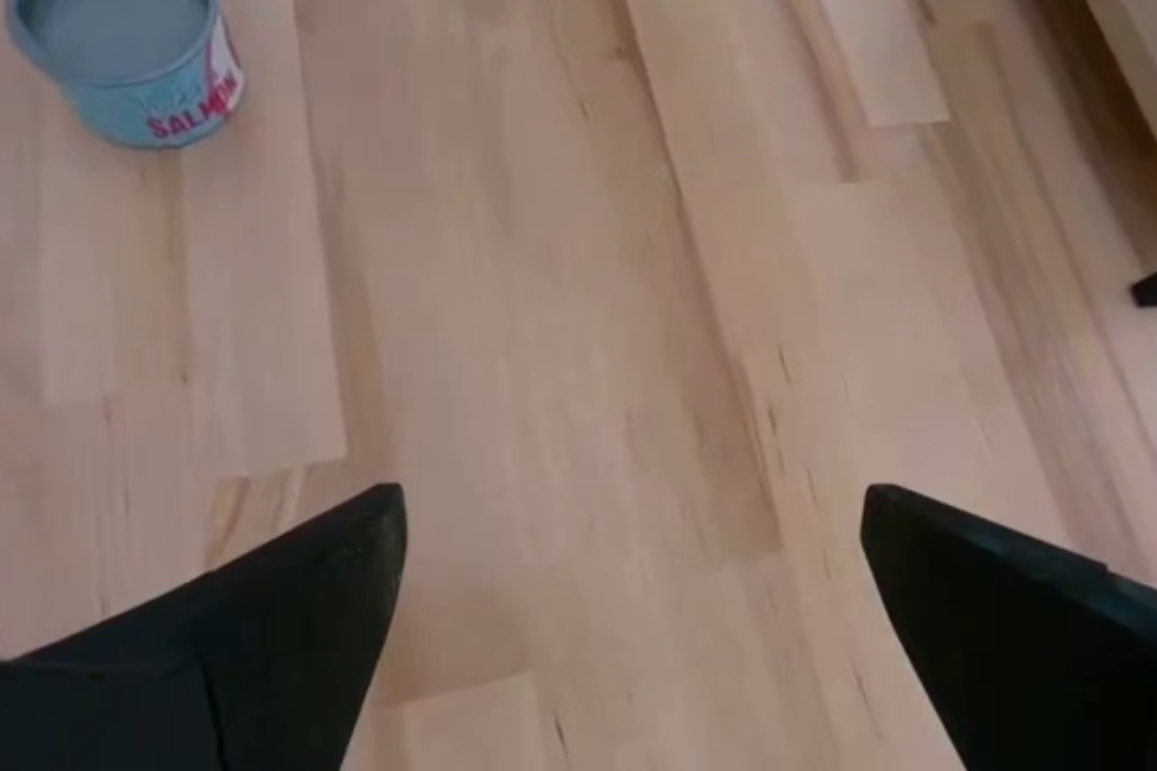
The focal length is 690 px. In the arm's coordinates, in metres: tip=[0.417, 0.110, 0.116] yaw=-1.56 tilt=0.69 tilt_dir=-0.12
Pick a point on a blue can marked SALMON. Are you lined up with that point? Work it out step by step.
Blue can marked SALMON: pixel (136, 54)
Where the gripper would land if lowered vertically: (573, 569)
Gap right in the picture: about -0.153 m
Gap up in the picture: about 0.165 m
Picture right, in the arm's axes = (cos(yaw), sin(yaw)) = (cos(-1.56), sin(-1.56)) = (0.011, -1.000)
Picture up, in the arm's axes = (-sin(yaw), cos(yaw)) = (1.000, 0.011)
Move = gap right * picture right + gap up * picture up = -0.153 * (0.011, -1.000) + 0.165 * (1.000, 0.011) = (0.163, 0.155) m
New position = tip + move = (0.417, 0.110) + (0.163, 0.155) = (0.580, 0.265) m
Length of the move = sqrt(0.163^2 + 0.155^2) = 0.225 m
Lined up (within 0.02 m)? 0.225 >= 0.02, so no
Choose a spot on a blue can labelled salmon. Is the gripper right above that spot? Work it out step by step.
Blue can labelled salmon: pixel (159, 108)
Where the gripper would land if lowered vertically: (573, 569)
Gap right in the picture: about -0.147 m
Gap up in the picture: about 0.151 m
Picture right, in the arm's axes = (cos(yaw), sin(yaw)) = (cos(-1.56), sin(-1.56)) = (0.011, -1.000)
Picture up, in the arm's axes = (-sin(yaw), cos(yaw)) = (1.000, 0.011)
Move = gap right * picture right + gap up * picture up = -0.147 * (0.011, -1.000) + 0.151 * (1.000, 0.011) = (0.149, 0.149) m
New position = tip + move = (0.417, 0.110) + (0.149, 0.149) = (0.566, 0.259) m
Length of the move = sqrt(0.149^2 + 0.149^2) = 0.211 m
Lined up (within 0.02 m)? 0.211 >= 0.02, so no
